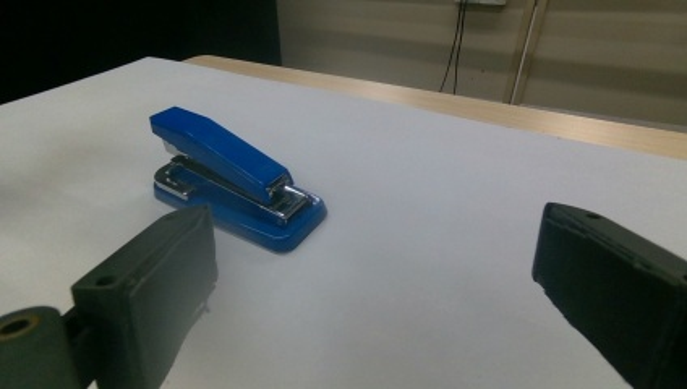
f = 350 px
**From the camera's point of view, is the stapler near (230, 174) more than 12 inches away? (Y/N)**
N

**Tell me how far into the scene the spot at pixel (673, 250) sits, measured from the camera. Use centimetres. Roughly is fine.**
approx. 20 centimetres

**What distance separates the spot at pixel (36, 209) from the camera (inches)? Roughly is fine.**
approx. 10 inches

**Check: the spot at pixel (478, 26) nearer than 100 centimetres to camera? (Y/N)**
N

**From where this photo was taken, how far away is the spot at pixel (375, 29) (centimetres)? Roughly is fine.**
approx. 140 centimetres

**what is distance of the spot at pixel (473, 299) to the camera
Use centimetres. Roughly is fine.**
approx. 18 centimetres

